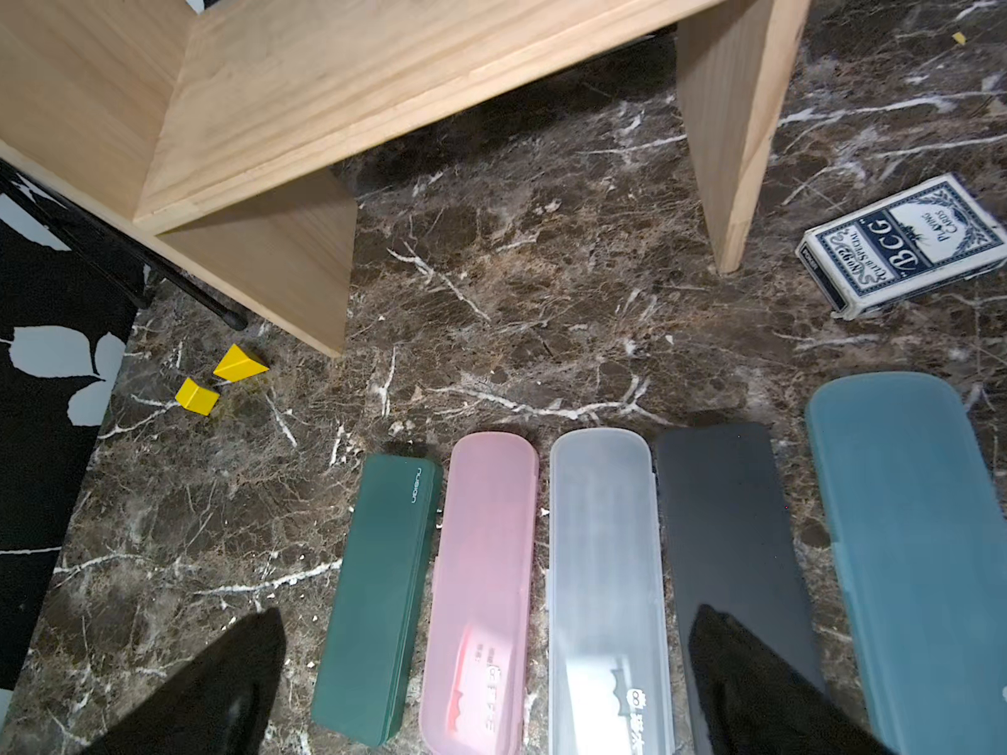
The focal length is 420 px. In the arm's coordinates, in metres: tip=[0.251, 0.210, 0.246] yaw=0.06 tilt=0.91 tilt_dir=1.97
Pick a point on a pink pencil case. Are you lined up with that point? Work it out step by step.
Pink pencil case: pixel (472, 696)
Where the gripper would land if lowered straight down: (614, 589)
Gap right in the image ≈ -0.103 m
Gap up in the image ≈ -0.067 m
Image right, in the arm's axes = (cos(yaw), sin(yaw)) = (cos(0.06), sin(0.06)) = (0.998, 0.060)
Image up, in the arm's axes = (-sin(yaw), cos(yaw)) = (-0.060, 0.998)
Move = gap right * image right + gap up * image up = -0.103 * (0.998, 0.060) + (-0.067) * (-0.060, 0.998) = (-0.099, -0.073) m
Goal = tip + move = (0.251, 0.210) + (-0.099, -0.073) = (0.152, 0.137) m
Length of the move = sqrt((-0.099)^2 + (-0.073)^2) = 0.123 m
Lined up (within 0.02 m)? 0.123 >= 0.02, so no
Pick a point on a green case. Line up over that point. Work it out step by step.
Green case: pixel (376, 609)
Where the gripper would land if lowered straight down: (614, 589)
Gap right in the image ≈ -0.184 m
Gap up in the image ≈ -0.018 m
Image right, in the arm's axes = (cos(yaw), sin(yaw)) = (cos(0.06), sin(0.06)) = (0.998, 0.060)
Image up, in the arm's axes = (-sin(yaw), cos(yaw)) = (-0.060, 0.998)
Move = gap right * image right + gap up * image up = -0.184 * (0.998, 0.060) + (-0.018) * (-0.060, 0.998) = (-0.183, -0.029) m
Goal = tip + move = (0.251, 0.210) + (-0.183, -0.029) = (0.068, 0.181) m
Length of the move = sqrt((-0.183)^2 + (-0.029)^2) = 0.185 m
Lined up before moving (within 0.02 m)? 0.185 >= 0.02, so no
